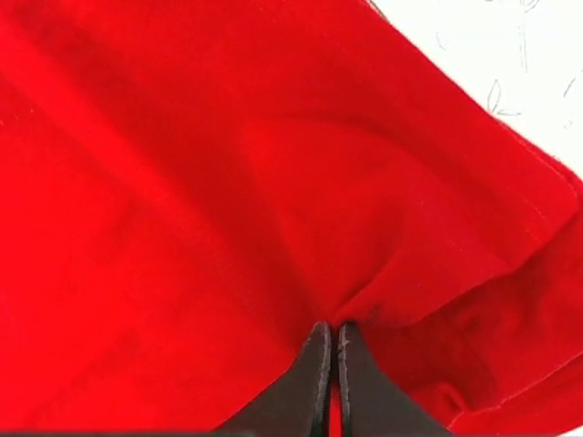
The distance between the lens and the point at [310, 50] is 176 mm.
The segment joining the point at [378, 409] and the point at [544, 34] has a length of 147 mm.
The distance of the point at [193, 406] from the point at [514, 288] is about 133 mm.
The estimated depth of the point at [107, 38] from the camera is 182 mm.
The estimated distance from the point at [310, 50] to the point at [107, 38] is 61 mm.
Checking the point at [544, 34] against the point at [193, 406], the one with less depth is the point at [544, 34].
